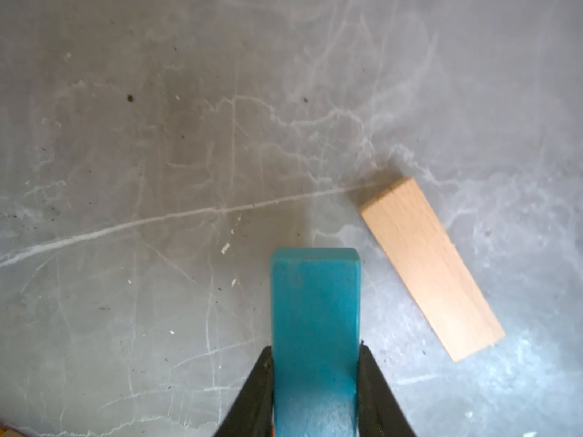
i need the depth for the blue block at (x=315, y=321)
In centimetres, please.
7.8
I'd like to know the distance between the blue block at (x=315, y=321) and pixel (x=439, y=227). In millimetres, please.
62
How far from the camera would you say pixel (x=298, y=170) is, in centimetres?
11.8
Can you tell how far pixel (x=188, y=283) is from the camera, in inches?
5.5
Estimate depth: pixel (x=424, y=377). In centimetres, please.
12.2
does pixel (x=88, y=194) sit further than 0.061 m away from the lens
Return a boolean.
true
